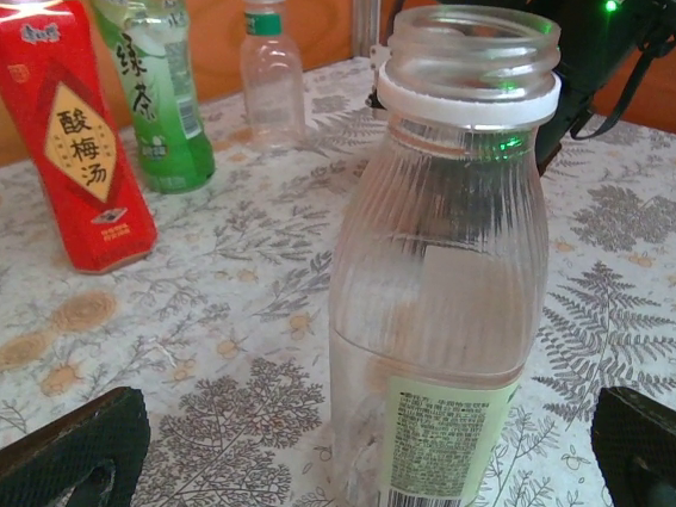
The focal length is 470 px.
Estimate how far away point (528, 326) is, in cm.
12.2
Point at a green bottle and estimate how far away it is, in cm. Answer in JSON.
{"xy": [136, 0], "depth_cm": 33.2}
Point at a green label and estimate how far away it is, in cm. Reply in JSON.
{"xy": [444, 430], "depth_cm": 13.9}
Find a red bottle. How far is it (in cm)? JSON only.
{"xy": [35, 45], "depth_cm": 24.4}
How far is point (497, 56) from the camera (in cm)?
9.0
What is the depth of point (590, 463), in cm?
22.8
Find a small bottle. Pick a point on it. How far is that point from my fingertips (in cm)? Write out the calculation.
Where the fingertips would meet: pixel (369, 411), depth: about 9.6 cm
Small bottle: pixel (271, 61), depth: about 44.6 cm
Ahead = object depth - fingertip depth = 44.6 - 9.6 = 35.0 cm
Right of the fingertips: about -8.8 cm
Down from the fingertips: about -21.5 cm
Distance = sqrt(ahead^2 + right^2 + down^2) = sqrt(35.0^2 + (-8.8)^2 + (-21.5)^2) = 42.0 cm
